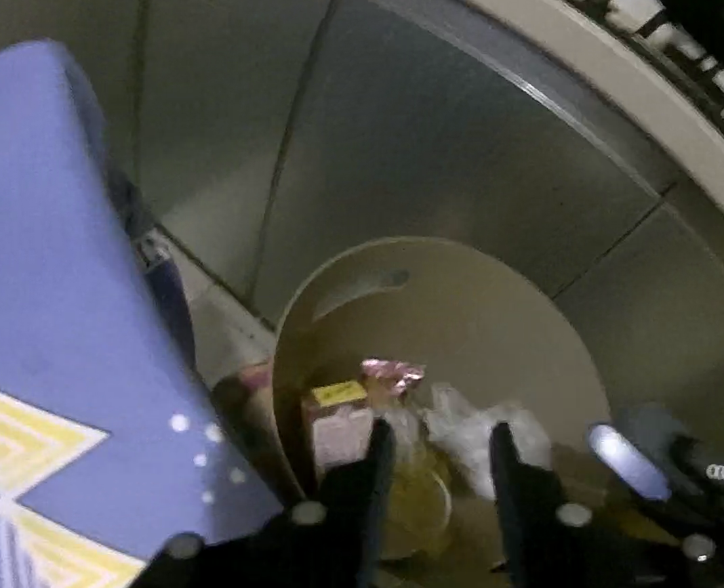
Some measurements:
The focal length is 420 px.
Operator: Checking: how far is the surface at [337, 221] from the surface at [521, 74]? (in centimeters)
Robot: 29.7 cm.
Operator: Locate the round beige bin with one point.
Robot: [434, 253]
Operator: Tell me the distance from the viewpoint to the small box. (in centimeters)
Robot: 28.8 cm.
